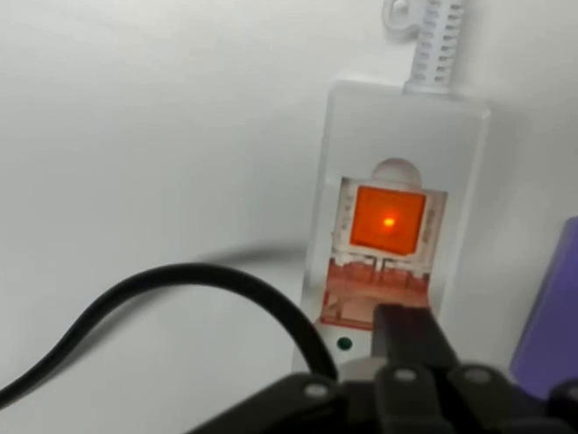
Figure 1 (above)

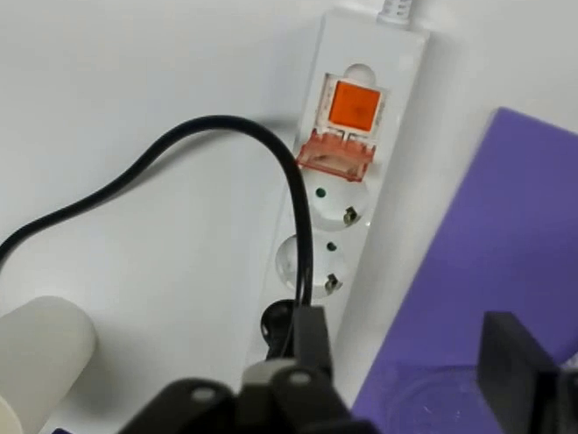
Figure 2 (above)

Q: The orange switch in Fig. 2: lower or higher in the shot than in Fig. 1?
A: Higher.
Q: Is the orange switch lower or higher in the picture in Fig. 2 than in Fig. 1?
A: Higher.
